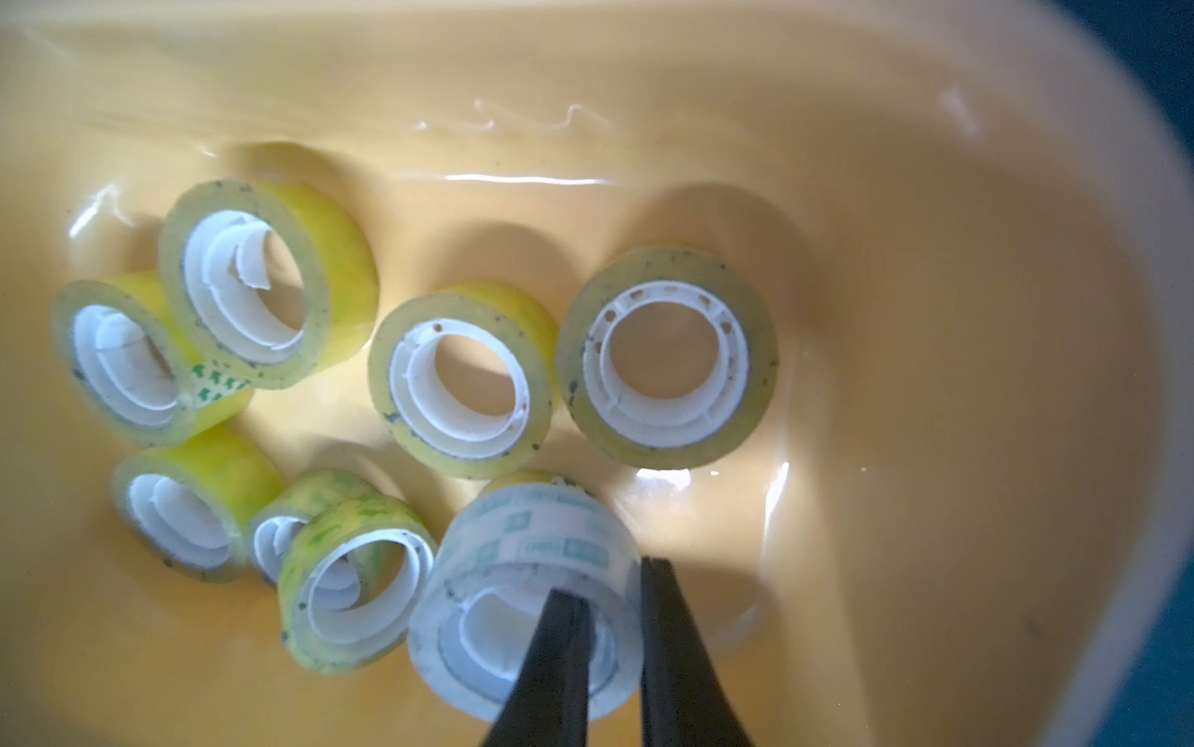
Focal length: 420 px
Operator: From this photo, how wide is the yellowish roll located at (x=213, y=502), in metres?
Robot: around 0.046 m
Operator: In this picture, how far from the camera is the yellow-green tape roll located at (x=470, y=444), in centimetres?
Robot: around 10.4 cm
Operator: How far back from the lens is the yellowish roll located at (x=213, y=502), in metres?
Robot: around 0.125 m
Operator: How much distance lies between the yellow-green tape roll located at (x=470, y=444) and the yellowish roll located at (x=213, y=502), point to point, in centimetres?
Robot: around 8.8 cm
